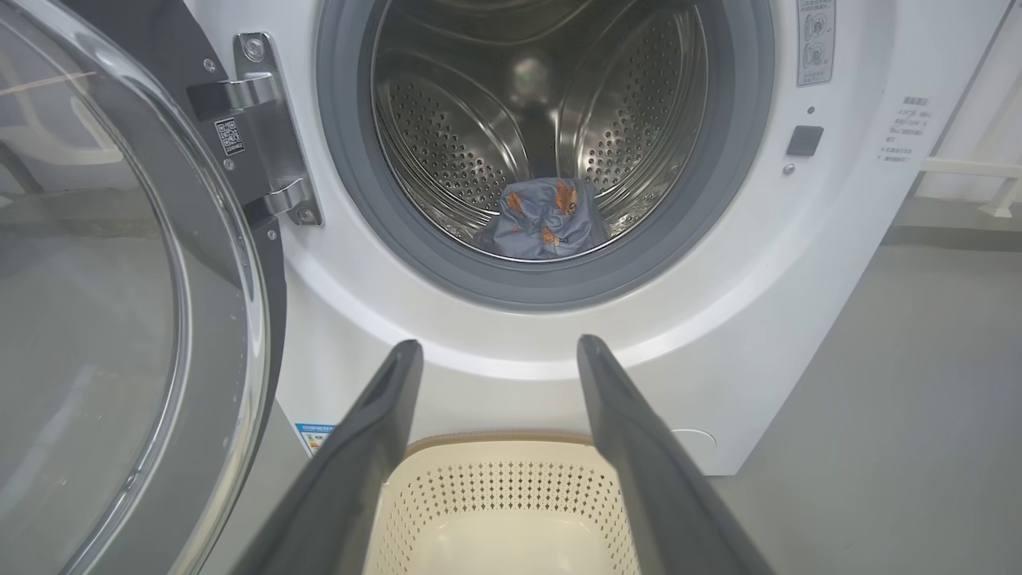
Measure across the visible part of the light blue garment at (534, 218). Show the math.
True size ~ 13.4 cm
Endpoints: (493, 218), (601, 218)
Size in pixels = 601 - 493 = 108 px
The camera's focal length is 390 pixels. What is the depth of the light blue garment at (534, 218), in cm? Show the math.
Distance from the camera = focal length * true size / size in pixels = 390 * 13.4 / 108 = 48.4 cm
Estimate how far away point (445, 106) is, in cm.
55.1
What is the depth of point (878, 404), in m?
0.623
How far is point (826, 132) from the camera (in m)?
0.275
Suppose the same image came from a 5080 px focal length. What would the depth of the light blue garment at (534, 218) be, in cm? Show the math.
Distance from the camera = focal length * true size / size in pixels = 5080 * 13.4 / 108 = 630.3 cm
